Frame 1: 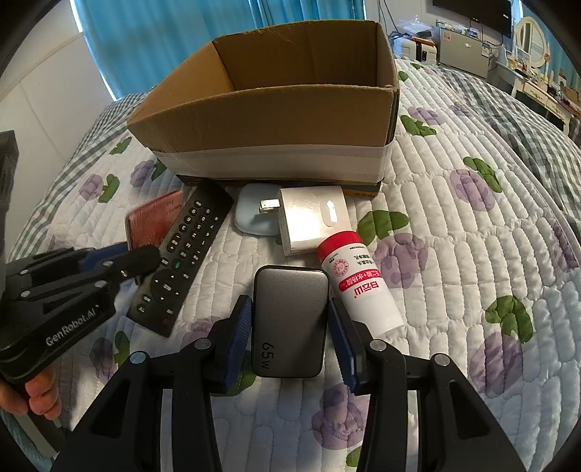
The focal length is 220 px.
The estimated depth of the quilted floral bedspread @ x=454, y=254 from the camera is 0.14 m.
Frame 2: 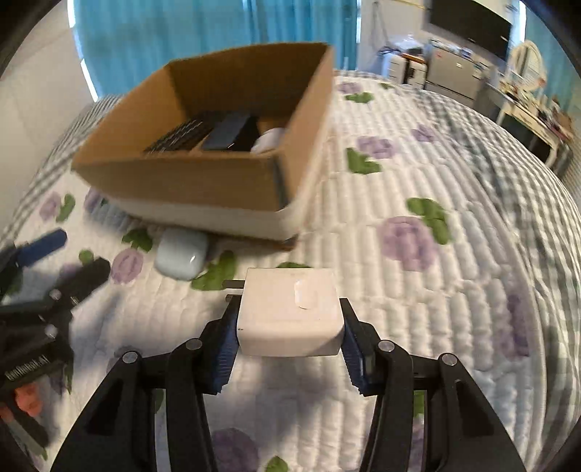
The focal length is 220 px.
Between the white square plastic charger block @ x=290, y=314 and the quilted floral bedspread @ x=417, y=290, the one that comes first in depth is the white square plastic charger block.
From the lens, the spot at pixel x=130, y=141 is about 0.21 m away.
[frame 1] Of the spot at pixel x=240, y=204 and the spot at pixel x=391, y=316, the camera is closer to the spot at pixel x=391, y=316.
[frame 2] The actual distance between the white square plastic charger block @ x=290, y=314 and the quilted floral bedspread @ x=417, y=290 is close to 0.10 m.
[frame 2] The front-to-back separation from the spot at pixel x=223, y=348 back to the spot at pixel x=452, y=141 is 0.14 m.
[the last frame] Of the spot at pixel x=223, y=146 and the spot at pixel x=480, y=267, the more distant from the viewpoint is the spot at pixel x=223, y=146.
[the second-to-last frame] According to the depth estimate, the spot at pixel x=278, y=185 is 0.19 m from the camera.
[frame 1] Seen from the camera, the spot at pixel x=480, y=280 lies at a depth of 0.12 m.
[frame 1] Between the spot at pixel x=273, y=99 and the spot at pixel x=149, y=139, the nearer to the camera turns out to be the spot at pixel x=273, y=99.
